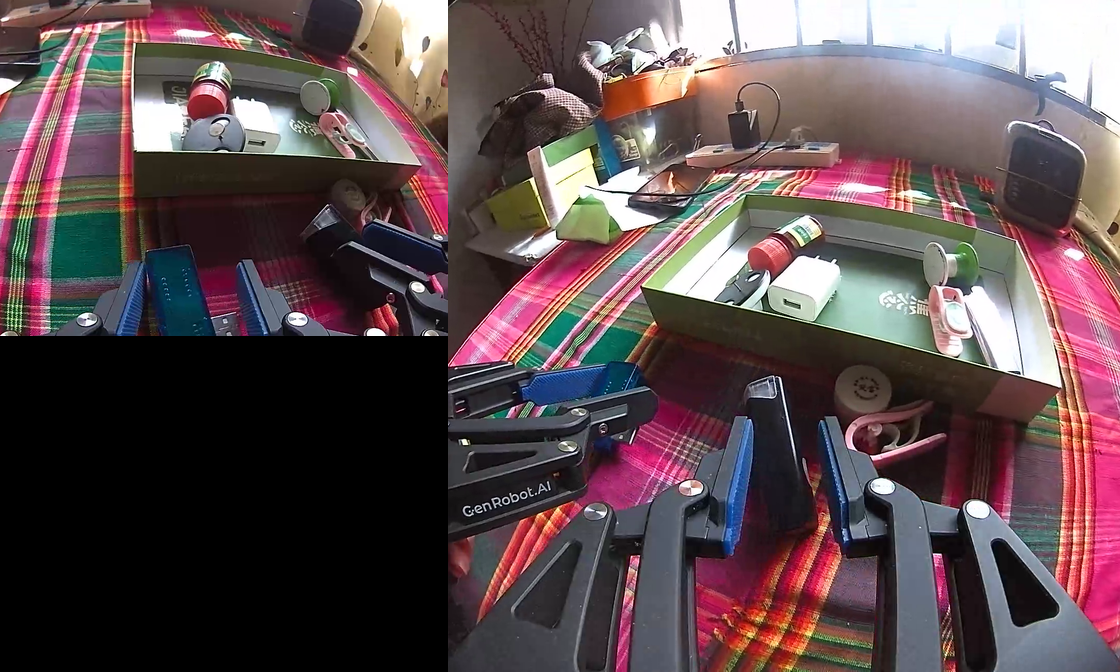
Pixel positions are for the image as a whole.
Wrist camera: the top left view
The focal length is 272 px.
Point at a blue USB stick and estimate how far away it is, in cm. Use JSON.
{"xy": [182, 308], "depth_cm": 10.7}
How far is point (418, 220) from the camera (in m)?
0.183
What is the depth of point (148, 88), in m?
0.221
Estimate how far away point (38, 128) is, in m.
0.178
